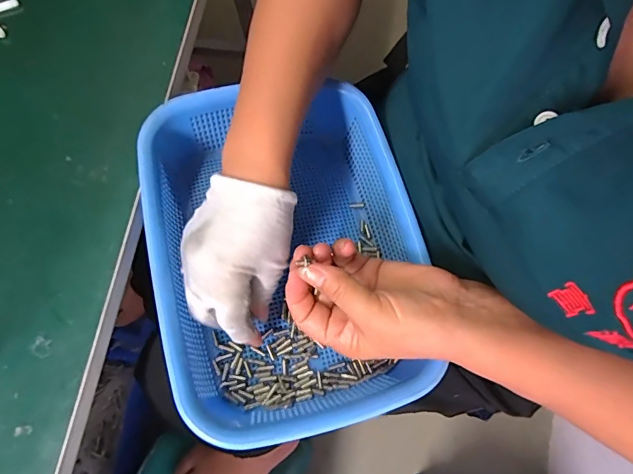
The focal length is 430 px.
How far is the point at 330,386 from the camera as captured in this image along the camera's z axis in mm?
367

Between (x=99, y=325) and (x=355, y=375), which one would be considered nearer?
(x=99, y=325)

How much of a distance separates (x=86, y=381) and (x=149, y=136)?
0.648 ft

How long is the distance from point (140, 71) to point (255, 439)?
0.320m

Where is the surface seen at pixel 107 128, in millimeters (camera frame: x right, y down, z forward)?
(-183, -94, 376)

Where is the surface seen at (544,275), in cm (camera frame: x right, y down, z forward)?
(11.4, 1.9, 21.6)

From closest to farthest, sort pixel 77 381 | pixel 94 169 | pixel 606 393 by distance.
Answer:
pixel 606 393 < pixel 77 381 < pixel 94 169

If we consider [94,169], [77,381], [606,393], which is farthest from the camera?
[94,169]

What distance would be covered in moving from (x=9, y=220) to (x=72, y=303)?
0.306 feet

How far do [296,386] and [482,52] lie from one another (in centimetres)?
28.3

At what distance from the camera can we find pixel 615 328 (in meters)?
0.197

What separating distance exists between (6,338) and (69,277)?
0.062 meters

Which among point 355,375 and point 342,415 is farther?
point 355,375

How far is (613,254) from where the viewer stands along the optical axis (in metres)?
0.185

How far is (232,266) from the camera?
0.296 meters

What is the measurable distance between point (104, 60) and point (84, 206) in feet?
0.454

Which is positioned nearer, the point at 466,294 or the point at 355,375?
the point at 466,294

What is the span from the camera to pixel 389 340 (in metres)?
0.283

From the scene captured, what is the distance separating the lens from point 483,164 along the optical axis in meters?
0.204

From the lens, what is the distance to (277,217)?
0.312 metres

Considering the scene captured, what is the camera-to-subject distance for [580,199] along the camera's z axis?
0.184 m

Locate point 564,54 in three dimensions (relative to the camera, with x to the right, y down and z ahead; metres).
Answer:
(0.108, -0.079, 0.187)

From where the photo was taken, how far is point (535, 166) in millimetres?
191
